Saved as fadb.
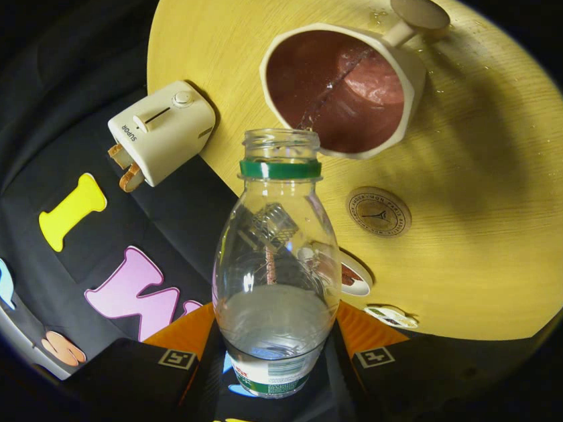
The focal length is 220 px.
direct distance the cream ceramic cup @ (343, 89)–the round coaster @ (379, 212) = 8 inches
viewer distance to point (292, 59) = 4 inches
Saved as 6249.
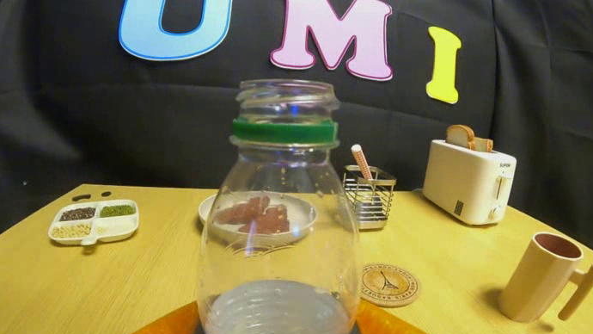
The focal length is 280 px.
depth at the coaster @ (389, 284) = 11 inches
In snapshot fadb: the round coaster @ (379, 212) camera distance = 11 inches
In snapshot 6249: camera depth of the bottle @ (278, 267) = 3 inches
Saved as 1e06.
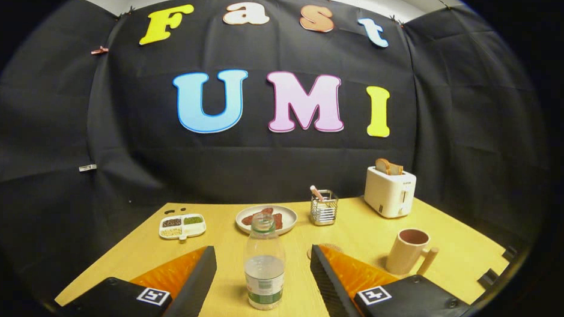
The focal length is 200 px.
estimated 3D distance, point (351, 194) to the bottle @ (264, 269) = 31 inches
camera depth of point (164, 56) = 26 inches
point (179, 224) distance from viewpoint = 20 inches
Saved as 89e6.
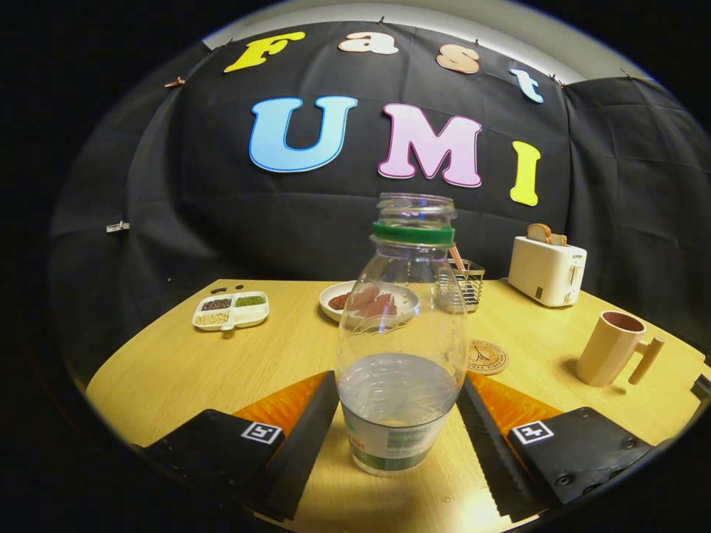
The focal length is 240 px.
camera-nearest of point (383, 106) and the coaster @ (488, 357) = the coaster @ (488, 357)
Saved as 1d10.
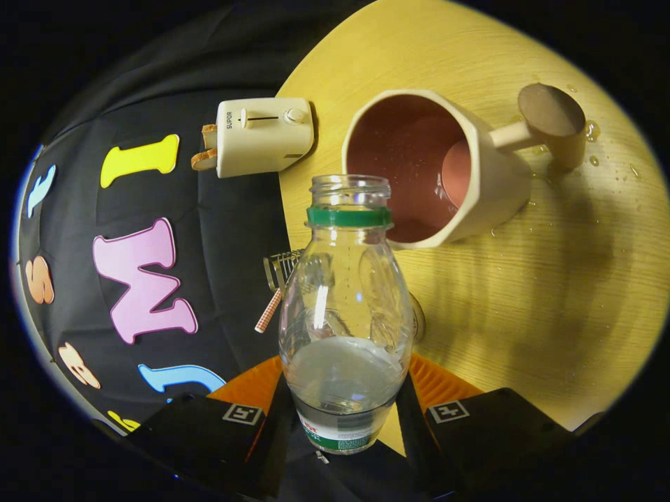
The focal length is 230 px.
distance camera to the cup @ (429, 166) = 7 inches
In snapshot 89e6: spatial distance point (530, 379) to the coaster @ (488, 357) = 3 inches
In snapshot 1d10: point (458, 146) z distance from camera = 6 inches
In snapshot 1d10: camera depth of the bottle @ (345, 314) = 3 inches
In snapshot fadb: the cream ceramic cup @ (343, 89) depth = 6 inches
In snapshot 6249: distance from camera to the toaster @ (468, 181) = 20 inches
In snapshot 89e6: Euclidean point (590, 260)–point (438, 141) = 36 inches
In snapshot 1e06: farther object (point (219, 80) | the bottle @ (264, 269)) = point (219, 80)
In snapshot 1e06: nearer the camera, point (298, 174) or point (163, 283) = point (163, 283)
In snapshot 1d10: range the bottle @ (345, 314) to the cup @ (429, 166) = 6 inches
